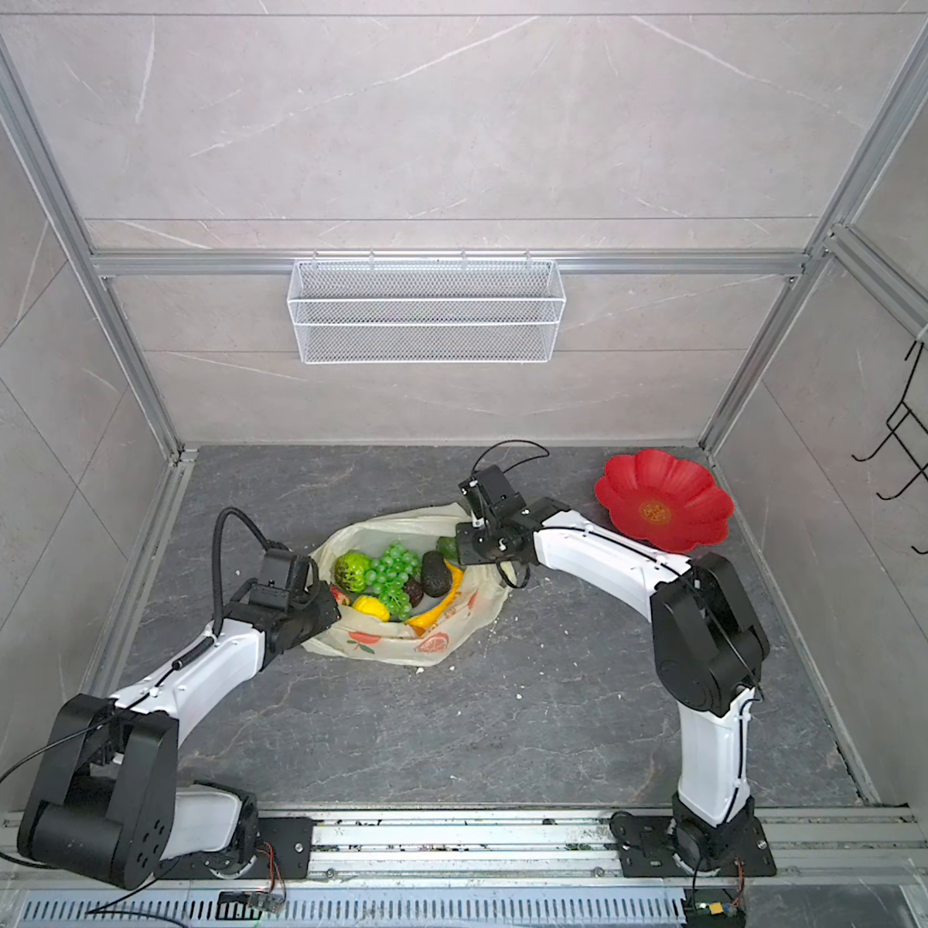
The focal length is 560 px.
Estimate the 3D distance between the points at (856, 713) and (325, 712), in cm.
82.6
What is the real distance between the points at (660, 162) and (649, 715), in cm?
83.2
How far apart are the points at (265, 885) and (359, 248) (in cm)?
93.3
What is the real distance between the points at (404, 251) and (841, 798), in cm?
104.2
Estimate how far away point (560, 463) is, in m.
1.21
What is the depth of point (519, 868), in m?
0.74
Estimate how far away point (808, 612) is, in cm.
99.7
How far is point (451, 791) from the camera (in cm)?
79.8
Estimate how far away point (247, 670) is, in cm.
60.8
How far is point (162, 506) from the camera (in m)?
1.18
